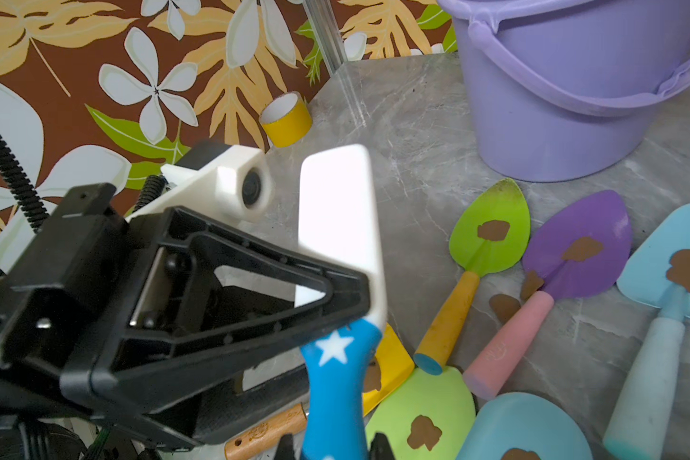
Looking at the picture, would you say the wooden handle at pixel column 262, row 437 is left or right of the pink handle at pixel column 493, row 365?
left

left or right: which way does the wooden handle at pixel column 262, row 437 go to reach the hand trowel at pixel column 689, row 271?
right

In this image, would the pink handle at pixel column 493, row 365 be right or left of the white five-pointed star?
right

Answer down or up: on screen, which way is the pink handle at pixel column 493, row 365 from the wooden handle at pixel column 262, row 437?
up

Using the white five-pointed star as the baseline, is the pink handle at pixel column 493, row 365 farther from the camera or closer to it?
farther

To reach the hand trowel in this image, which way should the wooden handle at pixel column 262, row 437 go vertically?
up

